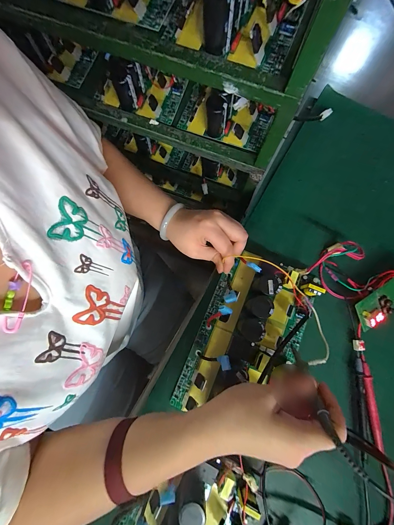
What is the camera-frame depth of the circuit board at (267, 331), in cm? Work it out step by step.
Edge pixels: (170, 400), (328, 344)
Actual size across the view ~ 22.5 cm
Size in pixels = sqrt((328 - 170)**2 + (400 - 344)**2) = 168 px
Focal length ~ 230 px
Distance = focal length * actual size / size in pixels = 230 * 22.5 / 168 = 30.8 cm
